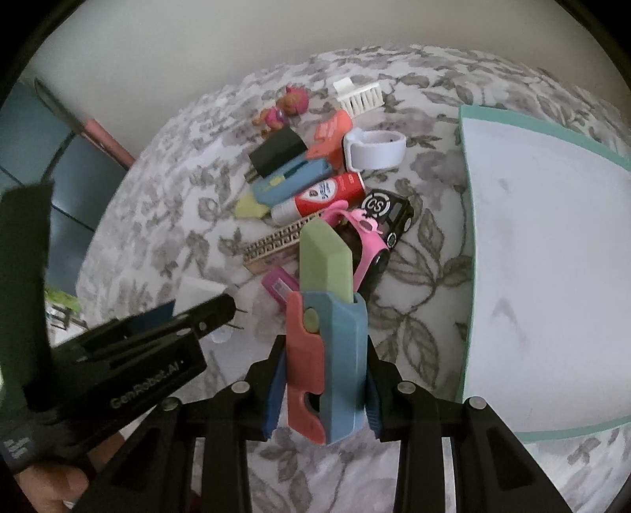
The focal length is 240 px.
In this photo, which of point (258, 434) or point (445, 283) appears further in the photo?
point (445, 283)

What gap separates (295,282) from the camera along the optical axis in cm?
16.4

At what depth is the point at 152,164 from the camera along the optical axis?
0.434 metres

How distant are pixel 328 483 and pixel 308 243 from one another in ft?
0.480

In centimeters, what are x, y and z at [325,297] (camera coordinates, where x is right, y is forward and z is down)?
(0.2, 8.9, 0.7)

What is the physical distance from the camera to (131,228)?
0.339 meters

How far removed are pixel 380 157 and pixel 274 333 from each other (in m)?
0.144

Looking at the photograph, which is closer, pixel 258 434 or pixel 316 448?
pixel 258 434

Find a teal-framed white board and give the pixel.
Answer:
[532, 276]

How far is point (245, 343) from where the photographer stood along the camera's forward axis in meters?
0.170

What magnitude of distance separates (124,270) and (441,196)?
16.86 inches

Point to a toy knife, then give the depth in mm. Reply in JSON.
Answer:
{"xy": [339, 355], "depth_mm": 85}

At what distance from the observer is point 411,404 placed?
0.217ft

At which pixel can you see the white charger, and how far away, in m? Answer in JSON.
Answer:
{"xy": [197, 285], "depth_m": 0.158}

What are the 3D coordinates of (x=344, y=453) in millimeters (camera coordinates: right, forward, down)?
(15, 119, 107)

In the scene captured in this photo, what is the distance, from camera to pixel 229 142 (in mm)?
288

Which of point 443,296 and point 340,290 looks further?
point 443,296

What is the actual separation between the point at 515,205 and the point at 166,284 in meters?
0.336

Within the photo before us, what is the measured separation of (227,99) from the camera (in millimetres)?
400

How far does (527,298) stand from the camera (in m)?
0.107
